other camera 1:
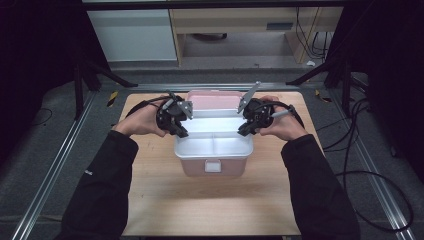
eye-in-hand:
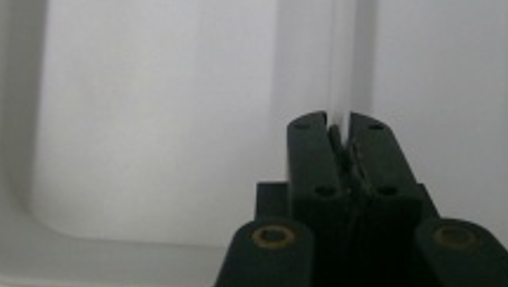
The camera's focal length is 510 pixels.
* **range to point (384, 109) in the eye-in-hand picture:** 18.1 cm
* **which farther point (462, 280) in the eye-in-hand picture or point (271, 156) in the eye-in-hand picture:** point (271, 156) in the eye-in-hand picture
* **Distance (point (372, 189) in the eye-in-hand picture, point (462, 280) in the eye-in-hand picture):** 2.2 cm
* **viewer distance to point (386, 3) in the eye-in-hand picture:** 18.1 cm
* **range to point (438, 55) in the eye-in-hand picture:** 18.0 cm
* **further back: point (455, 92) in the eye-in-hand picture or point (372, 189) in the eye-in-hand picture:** point (455, 92) in the eye-in-hand picture
